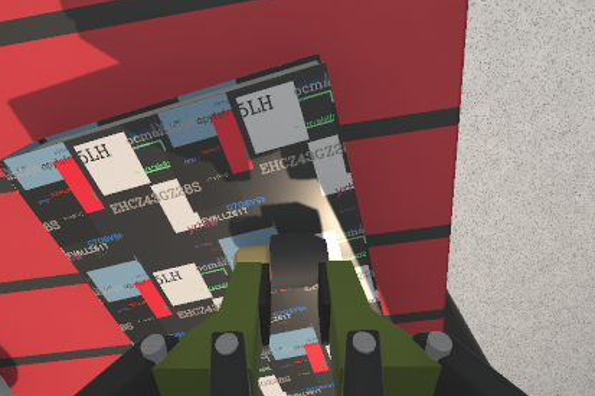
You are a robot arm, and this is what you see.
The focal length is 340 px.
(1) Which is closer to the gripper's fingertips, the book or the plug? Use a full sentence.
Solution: Looking at the book and the plug, the one closer to the robot's fingers is the plug.
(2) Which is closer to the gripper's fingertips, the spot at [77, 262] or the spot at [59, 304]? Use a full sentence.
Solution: Looking at the spot at [77, 262] and the spot at [59, 304], the one closer to the robot's fingers is the spot at [77, 262].
